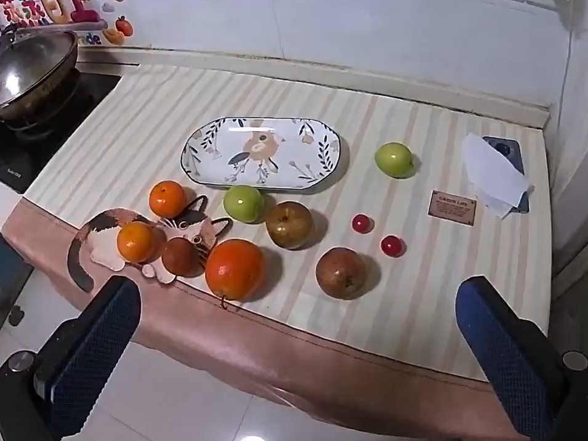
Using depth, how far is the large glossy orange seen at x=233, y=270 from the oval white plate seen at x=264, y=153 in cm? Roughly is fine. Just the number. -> 25
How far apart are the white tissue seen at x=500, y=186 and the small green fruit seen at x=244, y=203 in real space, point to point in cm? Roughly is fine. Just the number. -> 39
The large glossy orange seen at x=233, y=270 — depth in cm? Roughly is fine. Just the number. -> 46
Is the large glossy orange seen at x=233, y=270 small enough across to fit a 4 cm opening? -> No.
